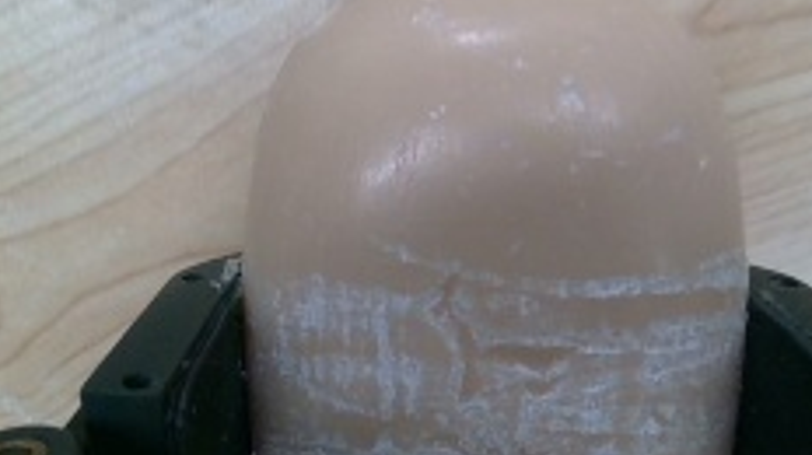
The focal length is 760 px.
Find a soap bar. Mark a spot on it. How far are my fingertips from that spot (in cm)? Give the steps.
Where the fingertips would meet: pixel (467, 351), depth ~ 11.4 cm
Soap bar: pixel (498, 267), depth ~ 7.5 cm
Forward = object depth - fingertip depth = 7.5 - 11.4 = -3.9 cm
Right of the fingertips ~ 0.0 cm
Down from the fingertips ~ -1.1 cm
Total distance = sqrt(forward**2 + right**2 + down**2) = sqrt((-3.9)**2 + 0.0**2 + (-1.1)**2) = 4.1 cm
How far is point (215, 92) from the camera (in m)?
0.118
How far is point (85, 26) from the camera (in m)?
0.116
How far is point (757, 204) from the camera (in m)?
0.117
